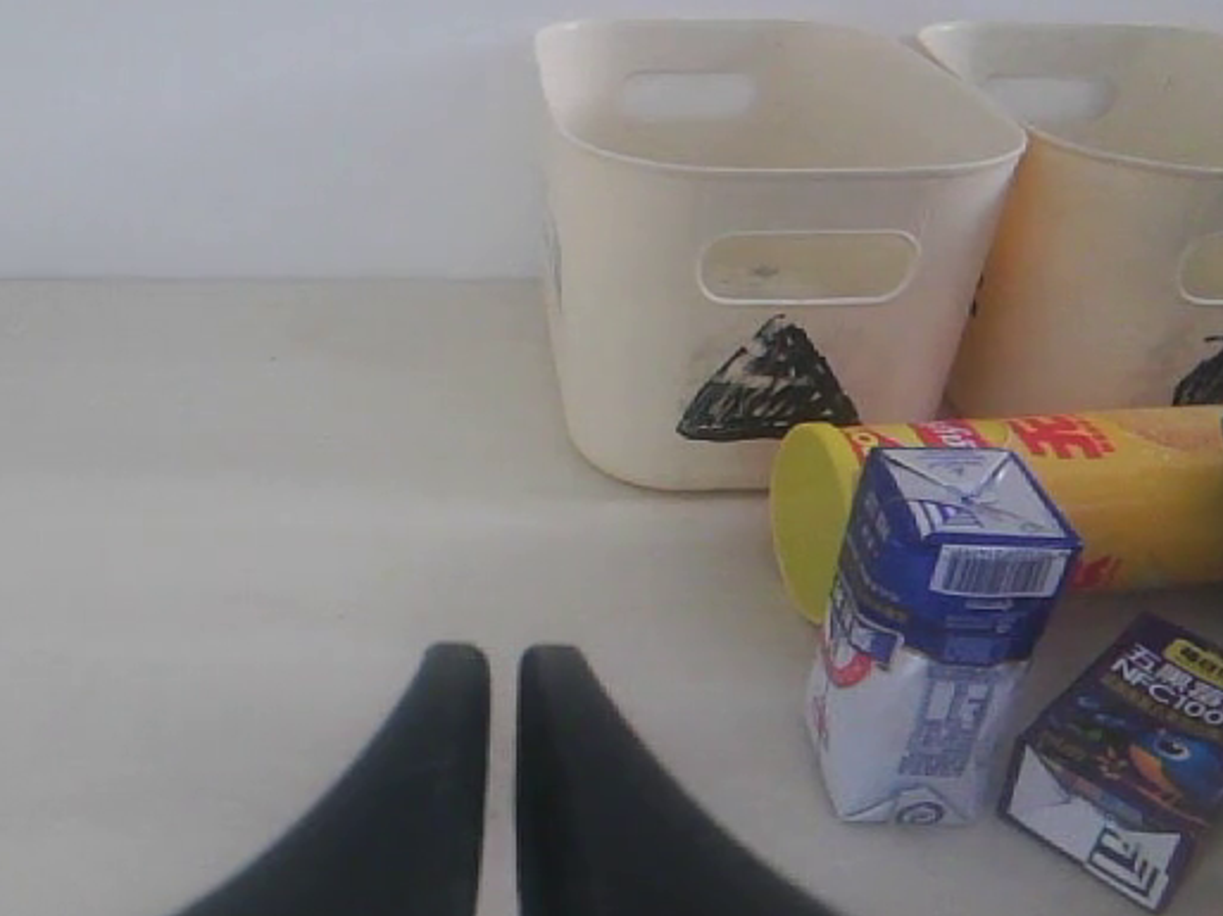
Operator: wondering how long the carton is
[millimeters] Roughly is fine.
Robot: approximately 114 mm
